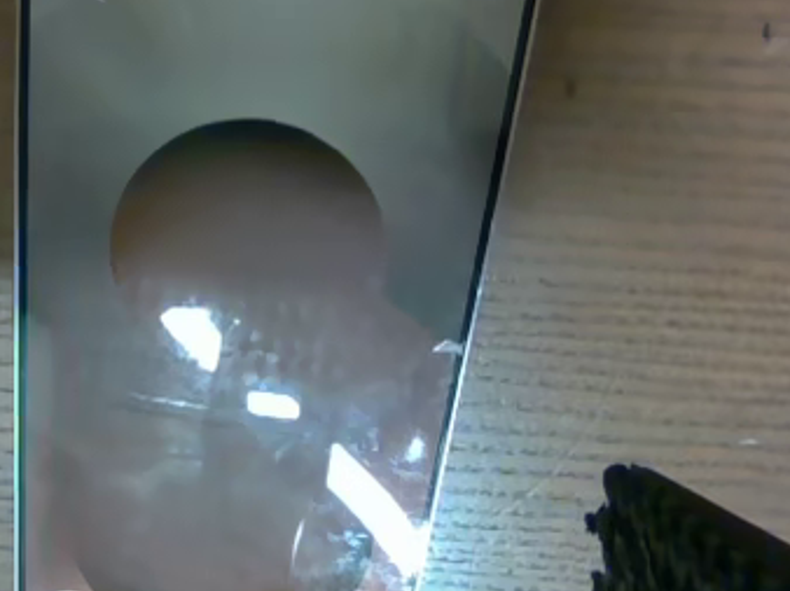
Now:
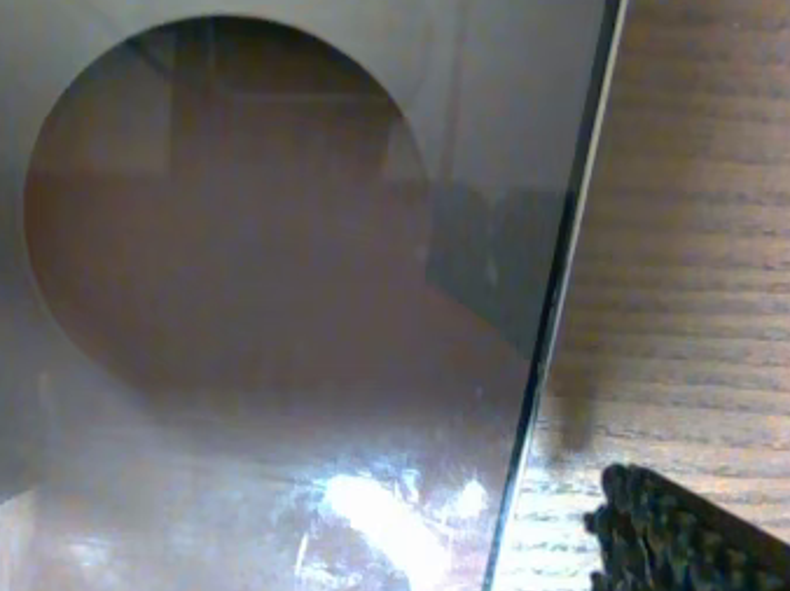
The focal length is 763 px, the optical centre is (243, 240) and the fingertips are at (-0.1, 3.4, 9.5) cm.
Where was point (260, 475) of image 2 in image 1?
[266, 429]
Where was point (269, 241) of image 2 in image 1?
[275, 268]
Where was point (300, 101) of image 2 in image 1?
[301, 175]
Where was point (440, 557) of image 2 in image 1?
[394, 493]
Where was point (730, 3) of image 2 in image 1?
[599, 110]
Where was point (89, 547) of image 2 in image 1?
[142, 480]
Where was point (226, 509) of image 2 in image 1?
[241, 456]
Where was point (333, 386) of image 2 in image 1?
[317, 367]
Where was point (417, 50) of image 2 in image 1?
[379, 143]
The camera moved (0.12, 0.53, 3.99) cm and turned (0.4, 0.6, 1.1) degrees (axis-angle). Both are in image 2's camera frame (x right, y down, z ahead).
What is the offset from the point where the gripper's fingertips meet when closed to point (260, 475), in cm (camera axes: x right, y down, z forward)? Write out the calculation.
Match in image 1: (266, 429)
Lens distortion: small
Corrected for the turn = (266, 429) rotated by (-0.4, -0.6, -1.1) degrees = (262, 434)
Disparity in y = 434 - 475 = -41 px
Pixels from centre = 434 - 240 = 194 px
Depth = (focal length × move down - pixels from centre × move ahead) / disparity = (763 × 0.53 - 194 × 3.99) / (-41) = (404.39 - 774.06) / (-41) = -369.67 / (-41) = 9.0 cm
Right of the camera = (x - centre x) × depth / focal length = (260 - 243) × 9.0 / 763 = 0.2 cm
Down from the camera = (y - centre y) × depth / focal length = (475 - 240) × 9.0 / 763 = 2.8 cm
From the fingertips = (right, down, depth) - fingertips = (0.2, 2.8, 9.0) - (-0.1, 3.4, 9.5) = (0.3, -0.6, -0.5) cm
Would closing now pinch that exact spot? yes
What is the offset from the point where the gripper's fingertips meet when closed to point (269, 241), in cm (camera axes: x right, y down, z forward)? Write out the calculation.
Match in image 1: (275, 268)
Lens distortion: small
Corrected for the turn = (275, 268) rotated by (-0.4, -0.6, -1.1) degrees = (268, 273)
Disparity in y = 273 - 241 = 32 px
Pixels from centre = 273 - 240 = 33 px
Depth = (focal length × move down - pixels from centre × move ahead) / disparity = (763 × 0.53 - 33 × 3.99) / 32 = (404.39 - 131.67) / 32 = 272.72 / 32 = 8.5 cm
Right of the camera = (x - centre x) × depth / focal length = (269 - 243) × 8.5 / 763 = 0.3 cm
Down from the camera = (y - centre y) × depth / focal length = (241 - 240) × 8.5 / 763 = 0.0 cm
From the fingertips = (right, down, depth) - fingertips = (0.3, 0.0, 8.5) - (-0.1, 3.4, 9.5) = (0.4, -3.4, -1.0) cm
Would closing now pinch that exact spot? no
